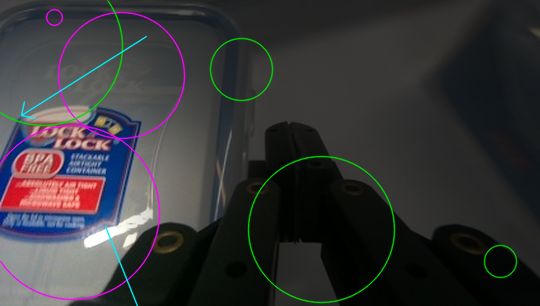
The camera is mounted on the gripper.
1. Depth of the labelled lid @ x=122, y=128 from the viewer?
Around 12.5 centimeters.
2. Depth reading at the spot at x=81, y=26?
15.2 centimeters or so.
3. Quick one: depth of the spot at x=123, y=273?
It's roughly 5.1 centimeters from the lens.
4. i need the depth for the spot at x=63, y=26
Looks like 15.1 centimeters.
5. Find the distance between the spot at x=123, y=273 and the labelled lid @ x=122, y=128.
Around 9.0 centimeters.
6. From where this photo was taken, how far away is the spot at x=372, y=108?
Somewhere near 14.6 centimeters.
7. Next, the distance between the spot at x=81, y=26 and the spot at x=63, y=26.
It's about 0.9 centimeters.
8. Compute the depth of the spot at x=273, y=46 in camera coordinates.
Somewhere near 15.8 centimeters.
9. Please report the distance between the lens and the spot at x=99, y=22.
The depth is 15.5 centimeters.
